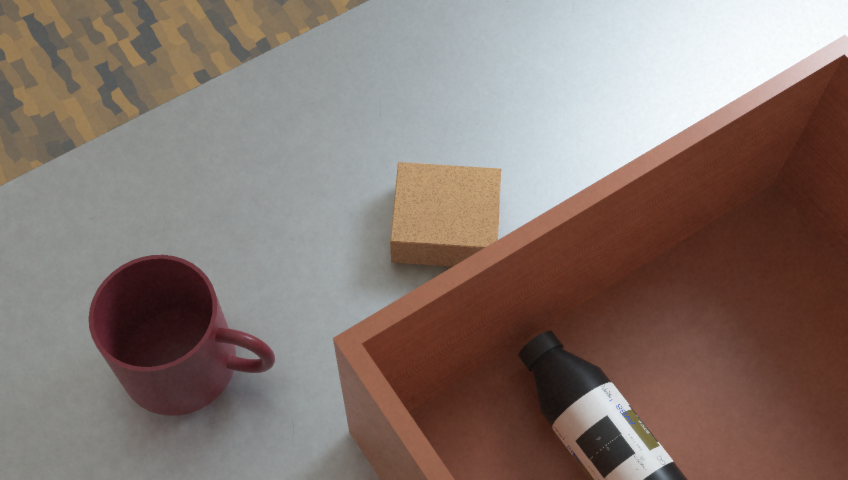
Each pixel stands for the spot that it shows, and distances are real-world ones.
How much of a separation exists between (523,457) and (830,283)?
0.274 m

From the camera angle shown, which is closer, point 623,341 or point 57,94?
point 623,341

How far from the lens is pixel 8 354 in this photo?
2.676ft

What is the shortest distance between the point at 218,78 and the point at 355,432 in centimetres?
34.2

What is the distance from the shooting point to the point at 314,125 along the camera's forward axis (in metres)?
0.911

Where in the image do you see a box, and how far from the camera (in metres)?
(443, 213), 0.833 metres

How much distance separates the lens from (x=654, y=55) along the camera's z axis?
0.946 metres

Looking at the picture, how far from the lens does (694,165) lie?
735mm

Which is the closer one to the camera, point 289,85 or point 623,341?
point 623,341

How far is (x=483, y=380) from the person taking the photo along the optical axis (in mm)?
804

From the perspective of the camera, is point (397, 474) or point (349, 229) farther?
point (349, 229)

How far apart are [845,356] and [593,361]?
185mm

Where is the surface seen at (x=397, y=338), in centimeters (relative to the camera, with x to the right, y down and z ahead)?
(-1.6, 5.9, 66.5)

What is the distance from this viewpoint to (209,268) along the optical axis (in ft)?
2.786

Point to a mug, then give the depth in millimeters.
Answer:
(165,327), 822 millimeters

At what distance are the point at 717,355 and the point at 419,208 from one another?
0.244 m

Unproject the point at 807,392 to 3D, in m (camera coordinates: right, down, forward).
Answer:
(0.276, 0.110, 0.801)

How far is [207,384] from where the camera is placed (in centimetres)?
77.2

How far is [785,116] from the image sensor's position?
2.515 feet
